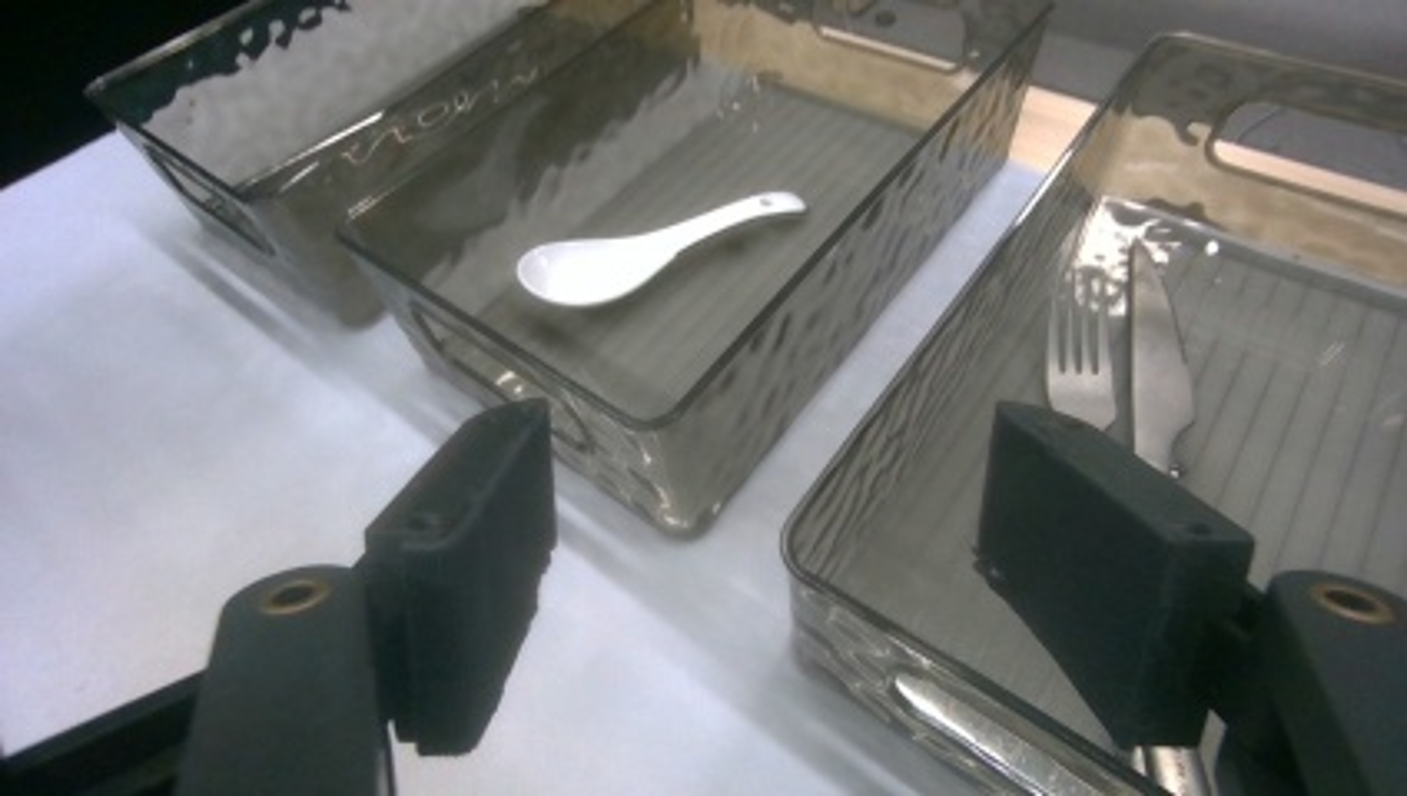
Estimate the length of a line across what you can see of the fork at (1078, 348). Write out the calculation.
True size ≈ 2.3 cm
Edges: (1050, 351), (1110, 346)
Apparent size = √((1110 − 1050)² + (351 − 346)²) = 60 px
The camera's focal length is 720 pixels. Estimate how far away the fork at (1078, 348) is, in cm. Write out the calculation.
Distance from the camera = focal length × true size ÷ apparent size = 720 × 2.3 ÷ 60 = 27.6 cm
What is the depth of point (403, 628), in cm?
6.6
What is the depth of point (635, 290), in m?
0.30
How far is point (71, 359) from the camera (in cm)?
33.3
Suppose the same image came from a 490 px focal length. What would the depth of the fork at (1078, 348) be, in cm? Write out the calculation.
Distance from the camera = focal length × true size ÷ apparent size = 490 × 2.3 ÷ 60 = 18.8 cm
